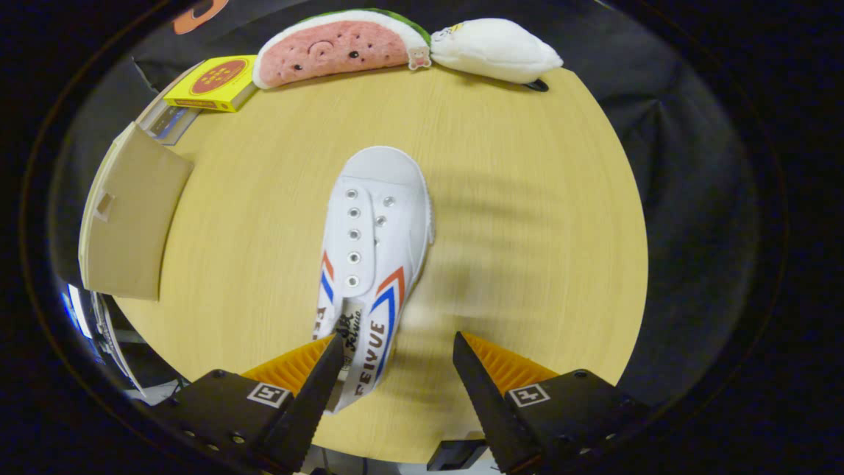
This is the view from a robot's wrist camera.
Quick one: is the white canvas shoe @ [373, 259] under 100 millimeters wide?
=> Yep
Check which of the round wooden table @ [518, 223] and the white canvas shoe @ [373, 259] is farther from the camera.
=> The round wooden table, I'd say.
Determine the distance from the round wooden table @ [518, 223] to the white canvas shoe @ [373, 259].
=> Around 14.1 centimeters, point to point.
